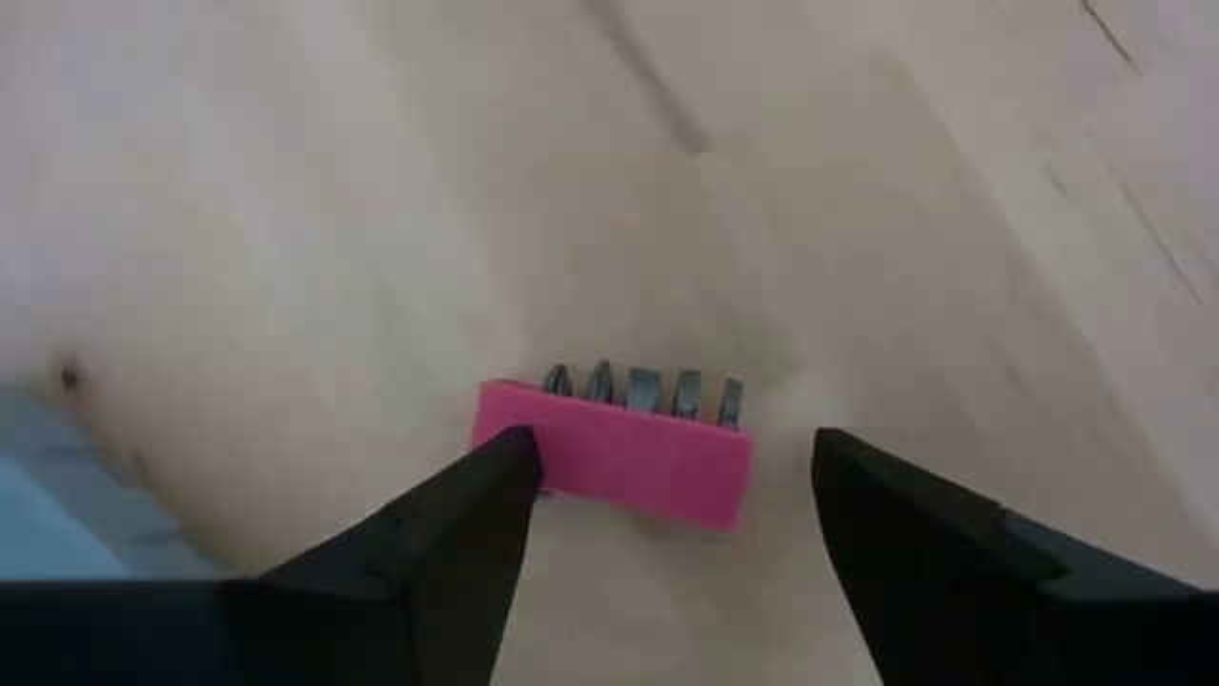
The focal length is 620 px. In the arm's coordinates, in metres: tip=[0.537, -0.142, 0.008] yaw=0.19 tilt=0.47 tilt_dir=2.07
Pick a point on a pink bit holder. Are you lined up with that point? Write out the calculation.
Pink bit holder: at (614, 452)
Going straight down, the gripper lands at: (675, 452)
Error right in the image ≈ -0.010 m
Error up in the image ≈ 0.000 m
Image right, in the arm's axes = (cos(yaw), sin(yaw)) = (cos(0.19), sin(0.19)) = (0.982, 0.189)
Image up, in the arm's axes = (-sin(yaw), cos(yaw)) = (-0.189, 0.982)
Move = error right × image right + error up × image up = -0.010 × (0.982, 0.189) + 0.000 × (-0.189, 0.982) = (-0.010, -0.002) m
Goal = tip + move = (0.537, -0.142) + (-0.010, -0.002) = (0.527, -0.144) m
Length of the move = √((-0.010)² + (-0.002)²) = 0.010 m
Lined up (within 0.02 m)? 0.010 < 0.02, so yes
